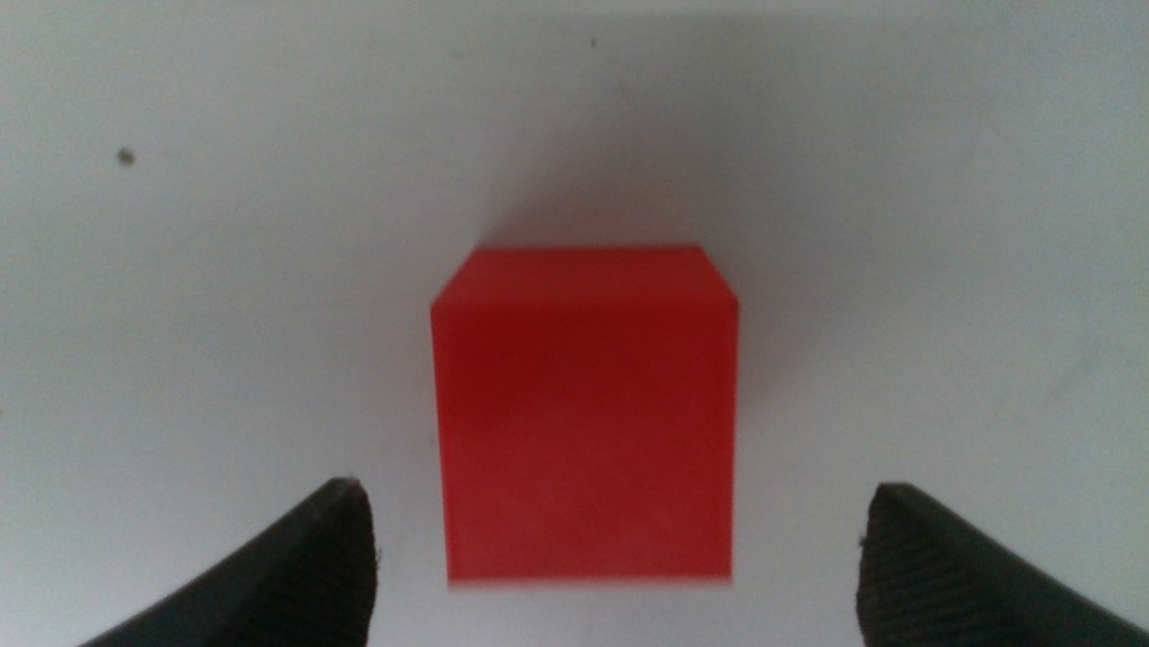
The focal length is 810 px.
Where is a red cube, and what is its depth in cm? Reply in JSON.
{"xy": [587, 414], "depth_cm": 13.9}
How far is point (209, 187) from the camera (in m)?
0.172
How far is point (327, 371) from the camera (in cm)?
18.3
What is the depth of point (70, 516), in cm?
19.2
